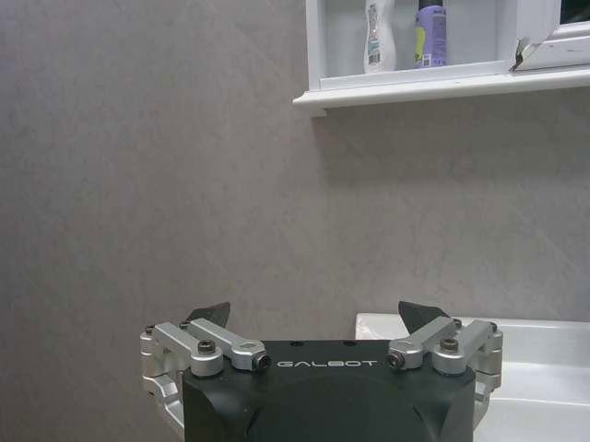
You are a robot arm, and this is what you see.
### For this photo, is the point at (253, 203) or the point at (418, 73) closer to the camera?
point at (418, 73)

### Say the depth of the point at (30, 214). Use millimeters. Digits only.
830

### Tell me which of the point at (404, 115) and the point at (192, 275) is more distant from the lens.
point at (192, 275)

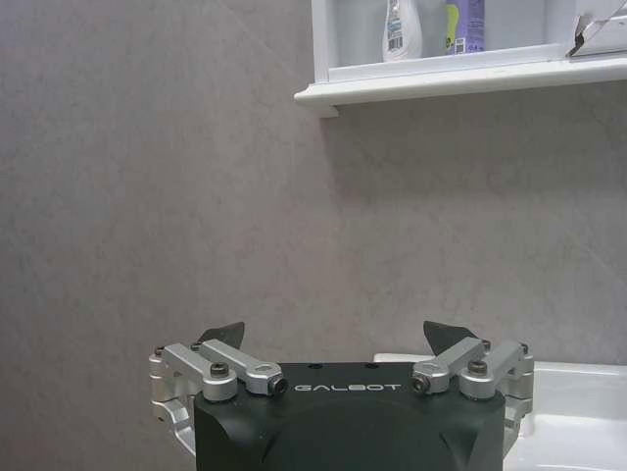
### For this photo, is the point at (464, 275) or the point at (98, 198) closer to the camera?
point at (464, 275)

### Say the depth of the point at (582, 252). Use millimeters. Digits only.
520

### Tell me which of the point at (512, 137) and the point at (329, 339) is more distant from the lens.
point at (329, 339)

